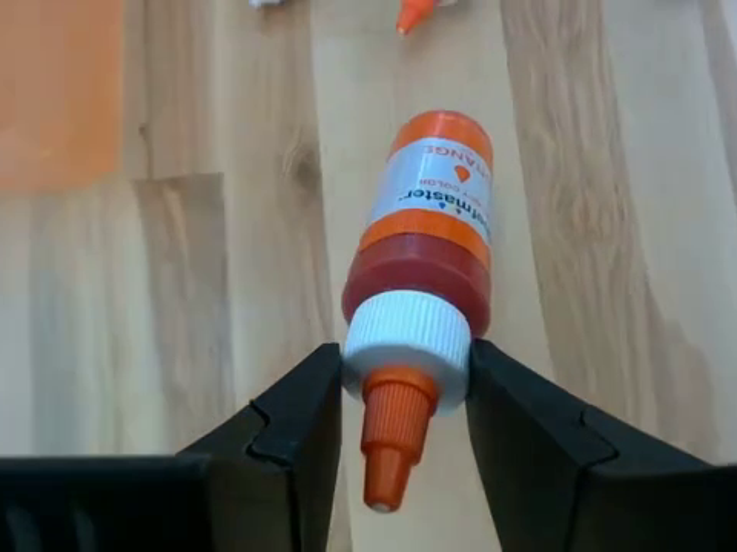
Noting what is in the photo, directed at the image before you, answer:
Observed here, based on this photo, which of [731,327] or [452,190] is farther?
[731,327]

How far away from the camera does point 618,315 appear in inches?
8.34

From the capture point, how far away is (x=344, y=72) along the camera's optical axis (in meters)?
0.226

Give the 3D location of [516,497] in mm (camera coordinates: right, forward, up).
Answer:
(24, 79, -35)

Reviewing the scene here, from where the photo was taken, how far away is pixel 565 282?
21.3cm

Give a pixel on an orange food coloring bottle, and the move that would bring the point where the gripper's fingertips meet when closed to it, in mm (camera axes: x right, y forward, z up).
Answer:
(421, 230), offset (3, 1, 30)

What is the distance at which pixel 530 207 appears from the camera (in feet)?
0.715

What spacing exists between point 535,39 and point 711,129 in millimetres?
89

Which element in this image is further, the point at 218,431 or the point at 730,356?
the point at 730,356

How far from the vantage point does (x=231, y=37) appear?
22.8 centimetres

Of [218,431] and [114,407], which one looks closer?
[218,431]

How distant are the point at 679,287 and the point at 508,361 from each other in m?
0.160

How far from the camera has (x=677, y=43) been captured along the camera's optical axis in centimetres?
22.8

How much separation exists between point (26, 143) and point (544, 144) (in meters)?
0.232

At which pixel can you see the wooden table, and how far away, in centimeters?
(636, 201), 21.8 centimeters

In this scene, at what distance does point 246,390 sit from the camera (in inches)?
8.16

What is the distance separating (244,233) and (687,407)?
0.201m

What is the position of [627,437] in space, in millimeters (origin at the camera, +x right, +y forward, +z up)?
(34, 64, -21)

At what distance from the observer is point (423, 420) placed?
92 millimetres
